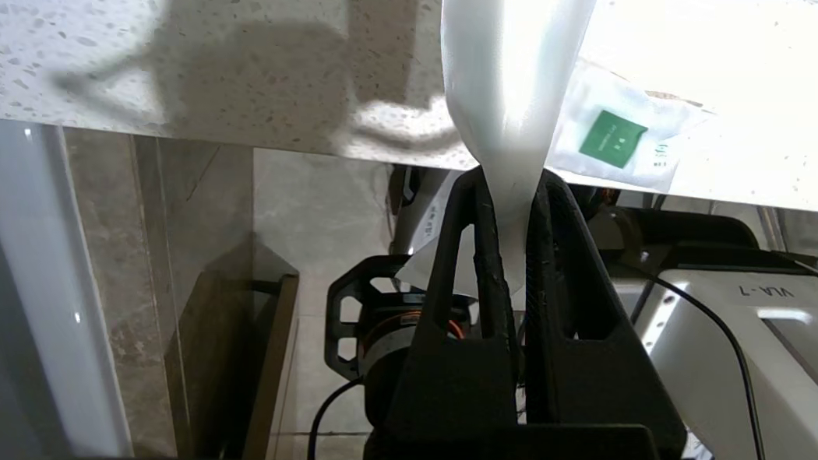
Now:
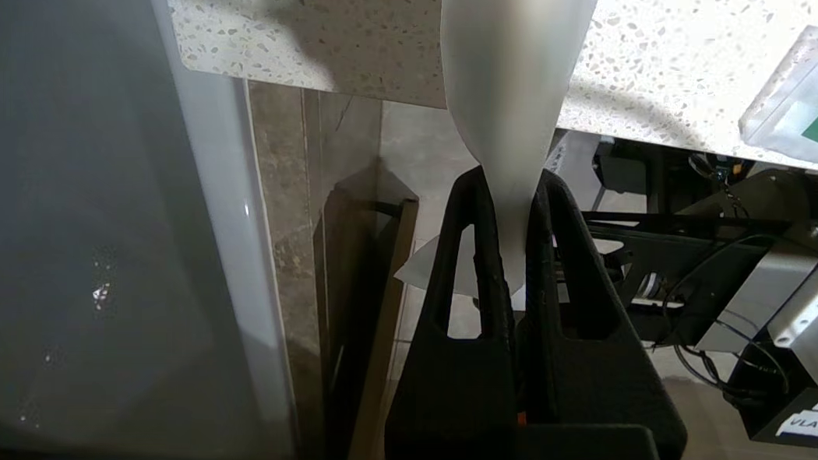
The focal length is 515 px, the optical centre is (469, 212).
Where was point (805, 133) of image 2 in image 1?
[582, 150]
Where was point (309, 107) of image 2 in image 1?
[145, 172]
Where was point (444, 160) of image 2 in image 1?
[324, 230]
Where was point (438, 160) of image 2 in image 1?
[317, 231]
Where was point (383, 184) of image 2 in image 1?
[259, 260]
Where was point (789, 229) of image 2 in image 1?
[622, 255]
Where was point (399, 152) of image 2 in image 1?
[275, 226]
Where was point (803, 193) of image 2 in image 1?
[637, 225]
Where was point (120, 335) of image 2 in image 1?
out of view
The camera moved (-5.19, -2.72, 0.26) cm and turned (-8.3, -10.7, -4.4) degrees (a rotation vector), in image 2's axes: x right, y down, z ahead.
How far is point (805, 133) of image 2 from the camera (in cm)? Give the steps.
In image 1: (582, 150)
Lens distortion: small
Corrected for the turn = (582, 150) rotated by (8.3, 10.7, 4.4) degrees = (701, 79)
Parallax in x = 701 − 805 = -104 px
Pixels from centre = 701 − 469 = 232 px
Depth = (focal length × move right − pixels from centre × move ahead) ÷ parallax = (515 × (-5.19) − 232 × 0.26) ÷ (-104) = (-2672.85 − 60.32) ÷ (-104) = -2733.17 ÷ (-104) = 26.3 cm
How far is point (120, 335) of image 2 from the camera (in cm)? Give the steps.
In image 1: out of view, so can't triangulate
Depth by eye ≈ 113.3 cm
